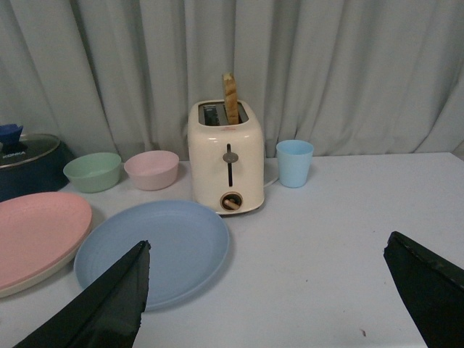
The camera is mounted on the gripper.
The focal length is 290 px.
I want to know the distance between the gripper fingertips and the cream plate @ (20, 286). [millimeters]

432 mm.

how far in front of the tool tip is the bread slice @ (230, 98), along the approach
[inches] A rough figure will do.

Roughly 17 in.

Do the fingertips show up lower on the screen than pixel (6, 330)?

No.

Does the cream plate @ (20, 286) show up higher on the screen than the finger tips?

No.

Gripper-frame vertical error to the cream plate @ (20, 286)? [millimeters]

In gripper coordinates, the vertical correction needed to align with the cream plate @ (20, 286) is 253 mm down.

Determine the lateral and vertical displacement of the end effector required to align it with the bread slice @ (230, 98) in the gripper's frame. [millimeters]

In the tool frame, pointing the fingers straight at the bread slice @ (230, 98) calls for a shift of 14 mm to the left and 66 mm down.

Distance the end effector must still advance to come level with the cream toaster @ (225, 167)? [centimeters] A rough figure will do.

Estimated 35 cm.

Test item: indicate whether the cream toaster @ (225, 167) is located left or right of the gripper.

Should be left.

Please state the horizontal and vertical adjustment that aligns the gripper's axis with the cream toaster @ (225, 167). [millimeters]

Move 20 mm to the left and 156 mm down.

